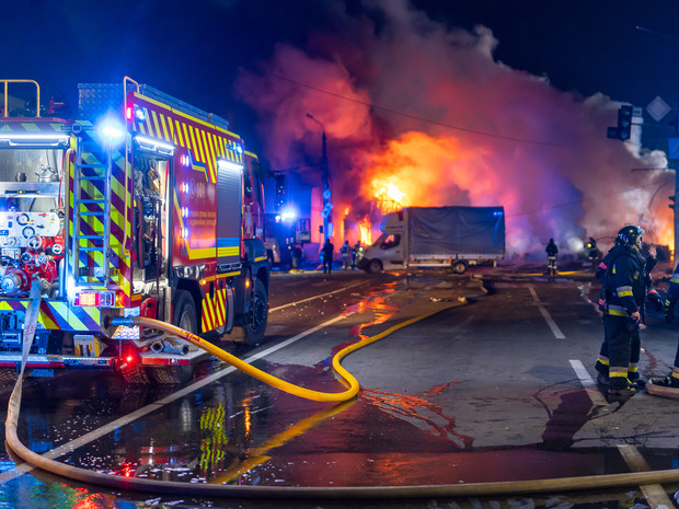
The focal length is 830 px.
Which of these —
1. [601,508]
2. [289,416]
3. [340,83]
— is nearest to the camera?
[601,508]

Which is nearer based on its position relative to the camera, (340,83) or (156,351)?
(156,351)

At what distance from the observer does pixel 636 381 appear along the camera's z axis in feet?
28.3

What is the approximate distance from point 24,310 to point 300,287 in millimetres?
18566

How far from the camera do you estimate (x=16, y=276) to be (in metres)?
7.60

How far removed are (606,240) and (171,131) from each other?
47180 millimetres

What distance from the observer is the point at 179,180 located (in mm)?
8881

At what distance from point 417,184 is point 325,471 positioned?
50489 millimetres

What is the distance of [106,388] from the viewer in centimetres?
846

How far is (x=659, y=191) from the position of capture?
54785mm

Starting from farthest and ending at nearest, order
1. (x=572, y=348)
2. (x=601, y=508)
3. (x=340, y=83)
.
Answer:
1. (x=340, y=83)
2. (x=572, y=348)
3. (x=601, y=508)

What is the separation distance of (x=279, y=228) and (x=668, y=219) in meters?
26.9

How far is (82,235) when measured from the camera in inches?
296

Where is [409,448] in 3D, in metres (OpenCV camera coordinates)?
(0.50, 1.40, 6.02)

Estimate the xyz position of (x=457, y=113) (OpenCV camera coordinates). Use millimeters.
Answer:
(7891, -9476, 55830)

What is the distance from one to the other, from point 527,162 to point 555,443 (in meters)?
50.8

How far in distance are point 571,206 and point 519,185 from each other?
354 cm

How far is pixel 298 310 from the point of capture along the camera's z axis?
58.3ft

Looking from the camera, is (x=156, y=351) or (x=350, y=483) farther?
(x=156, y=351)

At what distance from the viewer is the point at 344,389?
8472mm

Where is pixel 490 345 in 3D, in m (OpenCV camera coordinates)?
(2.13, 1.29, 11.78)

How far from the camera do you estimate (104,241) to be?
7404 mm

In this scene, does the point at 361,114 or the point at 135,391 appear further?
the point at 361,114
